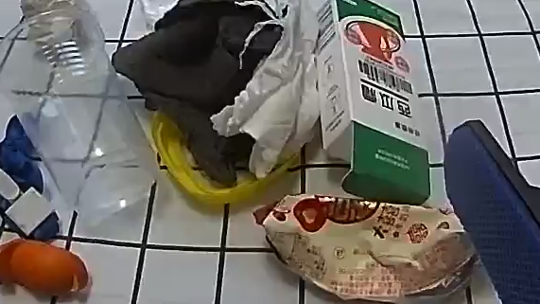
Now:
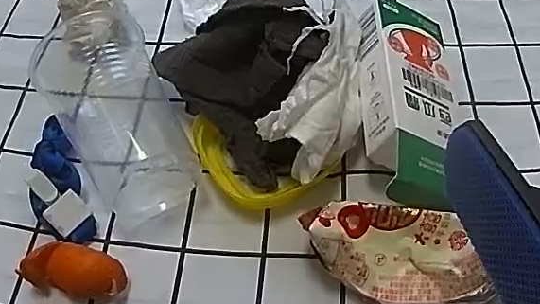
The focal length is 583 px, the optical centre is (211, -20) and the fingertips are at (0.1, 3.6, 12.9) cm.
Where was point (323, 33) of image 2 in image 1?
[276, 27]
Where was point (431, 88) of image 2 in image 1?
[389, 80]
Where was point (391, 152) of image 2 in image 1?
[347, 144]
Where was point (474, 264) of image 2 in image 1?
[433, 257]
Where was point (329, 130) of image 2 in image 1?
[284, 124]
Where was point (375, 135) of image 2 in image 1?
[332, 129]
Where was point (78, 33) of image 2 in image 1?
[40, 33]
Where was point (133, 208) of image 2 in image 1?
[95, 205]
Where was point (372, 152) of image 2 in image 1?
[328, 145]
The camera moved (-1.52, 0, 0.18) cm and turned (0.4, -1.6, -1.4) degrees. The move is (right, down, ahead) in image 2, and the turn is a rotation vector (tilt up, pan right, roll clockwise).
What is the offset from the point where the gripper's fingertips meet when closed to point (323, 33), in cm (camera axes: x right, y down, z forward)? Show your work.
Same point in image 1: (276, 27)
Lens distortion: small
Corrected for the turn = (276, 27) rotated by (-0.4, 1.6, 1.4) degrees = (291, 33)
Parallax in x = 291 − 323 = -32 px
Pixels from centre = 291 − 211 = 80 px
Depth = (focal length × move right − pixels from centre × move ahead) ÷ parallax = (583 × (-1.52) − 80 × 0.18) ÷ (-32) = (-886.16 − 14.4) ÷ (-32) = -900.56 ÷ (-32) = 28.1 cm
Right of the camera = (x − centre x) × depth ÷ focal length = (323 − 211) × 28.1 ÷ 583 = 5.4 cm
Down from the camera = (y − centre y) × depth ÷ focal length = (33 − (-20)) × 28.1 ÷ 583 = 2.6 cm
Offset = (right, down, depth) − fingertips = (5.4, 2.6, 28.1) − (0.1, 3.6, 12.9) = (5.3, -1.0, 15.2) cm
Between the fingers? no
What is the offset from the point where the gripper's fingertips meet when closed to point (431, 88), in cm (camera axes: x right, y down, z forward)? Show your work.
Same point in image 1: (389, 80)
Lens distortion: too large to triangulate
Depth by eye ≈ 28.1 cm
Right of the camera ≈ 11.3 cm
Down from the camera ≈ 5.5 cm
Offset = (right, down, depth) − fingertips = (11.3, 5.5, 28.1) − (0.1, 3.6, 12.9) = (11.2, 1.9, 15.2) cm
Between the fingers? no
